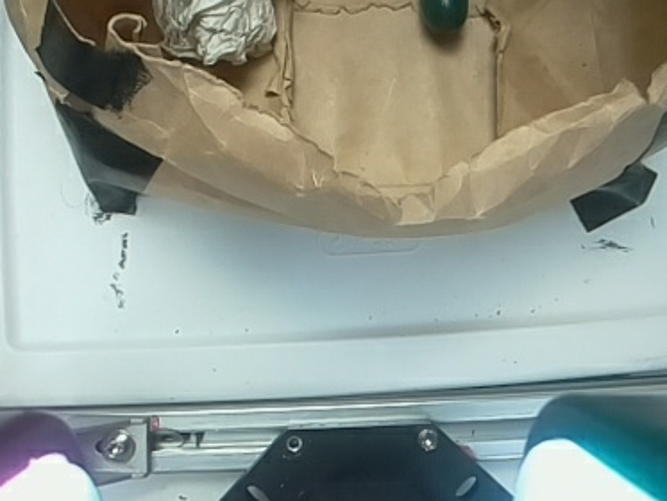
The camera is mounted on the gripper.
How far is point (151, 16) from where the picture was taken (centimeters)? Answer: The depth is 28.2 cm.
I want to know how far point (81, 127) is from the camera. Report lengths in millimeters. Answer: Roughly 194 mm.
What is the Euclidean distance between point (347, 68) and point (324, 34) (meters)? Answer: Roughly 0.021 m.
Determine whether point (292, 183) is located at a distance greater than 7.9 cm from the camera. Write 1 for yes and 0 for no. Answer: 1
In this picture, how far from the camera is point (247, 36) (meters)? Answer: About 0.266 m from the camera.
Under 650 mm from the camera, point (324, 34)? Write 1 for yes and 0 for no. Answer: 1
